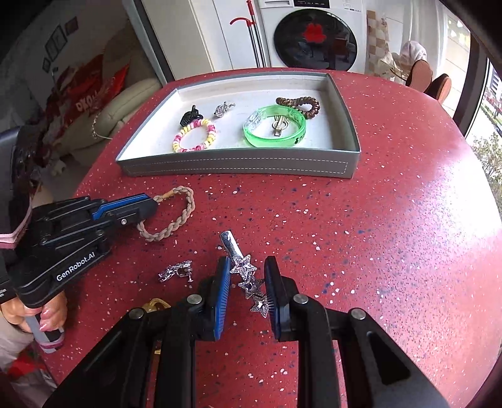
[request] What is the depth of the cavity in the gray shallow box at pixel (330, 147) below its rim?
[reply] 0.032 meters.
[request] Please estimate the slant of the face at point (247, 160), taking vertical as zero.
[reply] 3°.
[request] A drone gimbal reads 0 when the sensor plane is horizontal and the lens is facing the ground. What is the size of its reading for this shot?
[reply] 34°.
